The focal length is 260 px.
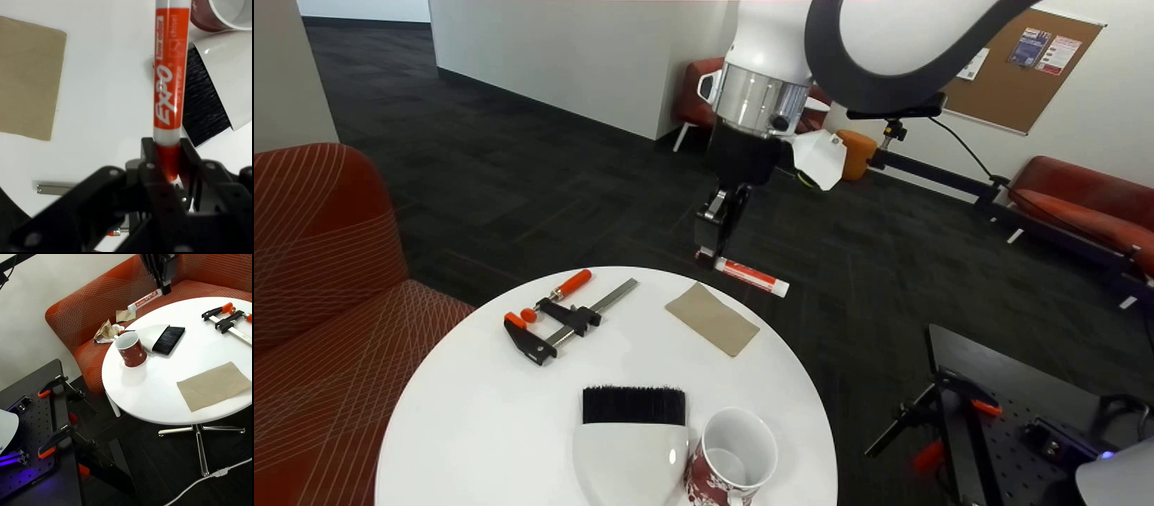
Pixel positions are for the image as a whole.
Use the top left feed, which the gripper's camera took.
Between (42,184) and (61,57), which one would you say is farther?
(42,184)

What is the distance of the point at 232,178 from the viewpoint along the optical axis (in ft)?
0.41

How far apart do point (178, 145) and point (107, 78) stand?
0.24 metres

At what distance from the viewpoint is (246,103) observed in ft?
1.23

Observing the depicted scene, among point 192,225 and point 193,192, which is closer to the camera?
point 192,225

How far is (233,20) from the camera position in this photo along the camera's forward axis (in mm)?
349

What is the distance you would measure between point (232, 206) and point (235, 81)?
12.03 inches

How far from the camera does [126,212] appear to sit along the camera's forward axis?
0.406 ft

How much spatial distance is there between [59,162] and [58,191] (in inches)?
1.99

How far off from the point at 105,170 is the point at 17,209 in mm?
1319

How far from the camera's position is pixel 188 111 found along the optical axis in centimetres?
37.8

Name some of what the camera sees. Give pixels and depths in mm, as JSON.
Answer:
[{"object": "pen", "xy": [172, 80], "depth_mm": 140}]

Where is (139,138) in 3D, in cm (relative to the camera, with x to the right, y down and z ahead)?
(2.1, 2.0, 41.1)

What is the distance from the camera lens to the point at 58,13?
34.0cm

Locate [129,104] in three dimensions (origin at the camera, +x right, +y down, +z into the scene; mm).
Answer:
(6, -33, 390)

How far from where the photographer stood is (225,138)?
425 millimetres

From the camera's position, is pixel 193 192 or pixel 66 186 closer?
pixel 193 192

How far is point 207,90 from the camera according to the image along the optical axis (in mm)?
368
